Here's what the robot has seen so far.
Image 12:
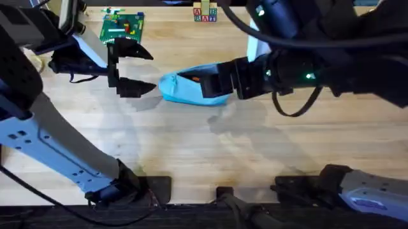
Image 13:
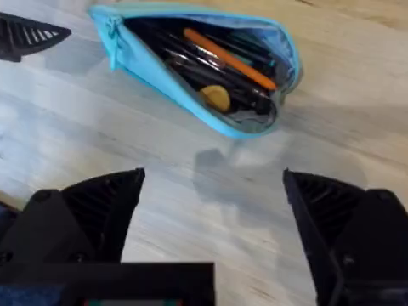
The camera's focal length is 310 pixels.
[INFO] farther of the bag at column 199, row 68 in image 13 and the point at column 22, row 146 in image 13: point at column 22, row 146 in image 13
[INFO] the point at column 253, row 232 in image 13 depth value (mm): 379
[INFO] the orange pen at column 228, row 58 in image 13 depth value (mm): 323
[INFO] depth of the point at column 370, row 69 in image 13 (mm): 332
